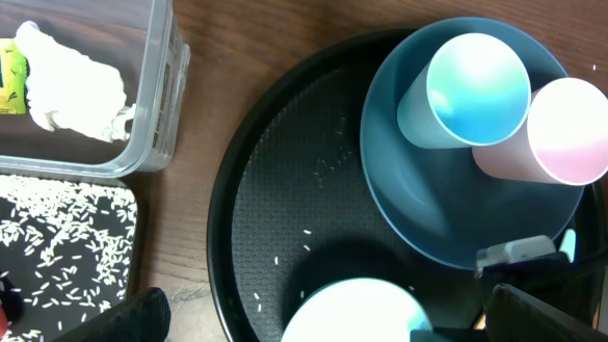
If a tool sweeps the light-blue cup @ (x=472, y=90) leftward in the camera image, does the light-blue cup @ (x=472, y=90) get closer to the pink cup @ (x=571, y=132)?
no
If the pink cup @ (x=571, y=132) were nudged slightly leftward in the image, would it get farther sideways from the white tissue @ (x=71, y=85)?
no
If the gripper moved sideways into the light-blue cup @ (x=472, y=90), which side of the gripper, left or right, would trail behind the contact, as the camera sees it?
left
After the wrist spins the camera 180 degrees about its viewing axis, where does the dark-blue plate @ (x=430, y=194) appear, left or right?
left
